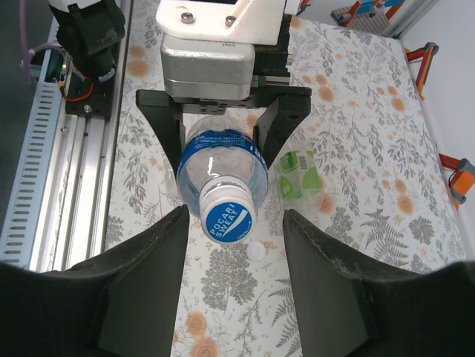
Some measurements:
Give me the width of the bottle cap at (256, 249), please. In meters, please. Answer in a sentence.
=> The true width of the bottle cap at (256, 249) is 0.034 m.
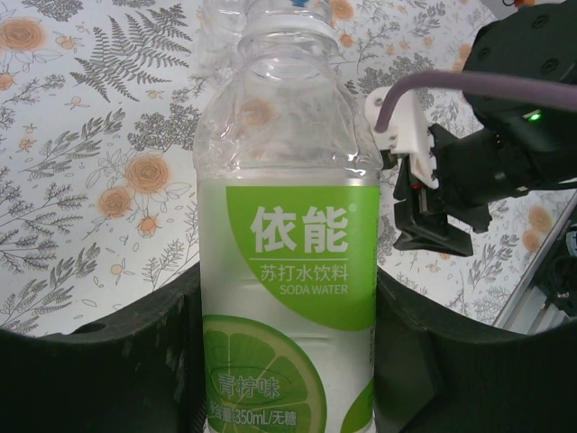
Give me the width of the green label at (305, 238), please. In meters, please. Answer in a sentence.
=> The true width of the green label at (305, 238) is 0.037 m.
